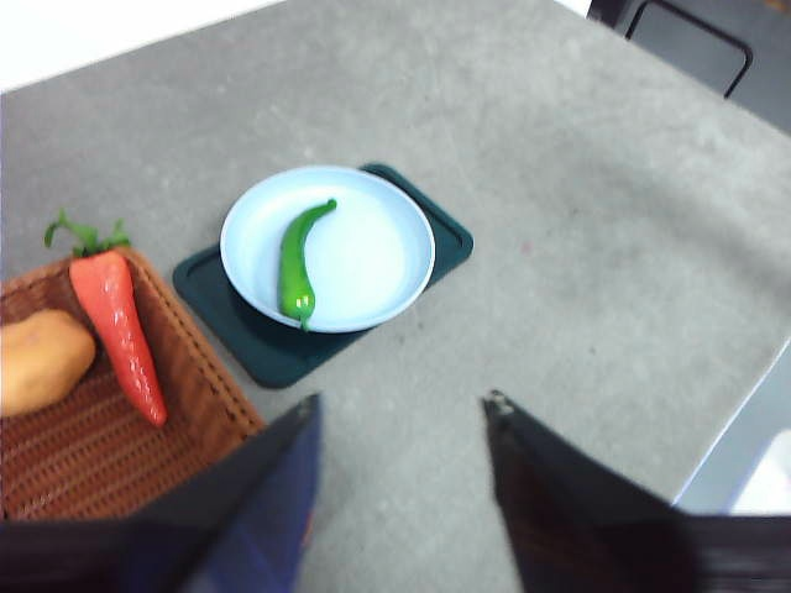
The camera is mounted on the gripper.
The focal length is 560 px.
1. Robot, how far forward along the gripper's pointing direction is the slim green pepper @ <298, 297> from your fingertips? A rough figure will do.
34 cm
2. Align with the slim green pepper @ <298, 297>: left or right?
left
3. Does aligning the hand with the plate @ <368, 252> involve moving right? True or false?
false
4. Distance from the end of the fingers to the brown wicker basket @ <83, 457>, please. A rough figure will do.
37 cm
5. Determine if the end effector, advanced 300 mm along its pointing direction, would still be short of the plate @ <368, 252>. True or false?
true
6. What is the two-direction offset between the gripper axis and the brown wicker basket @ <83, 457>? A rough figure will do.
left by 23 cm / down by 18 cm
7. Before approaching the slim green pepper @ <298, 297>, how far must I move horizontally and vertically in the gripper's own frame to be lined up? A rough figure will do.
left by 9 cm / down by 10 cm
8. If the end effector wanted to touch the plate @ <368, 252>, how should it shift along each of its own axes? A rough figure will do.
left by 4 cm / down by 8 cm / forward by 43 cm
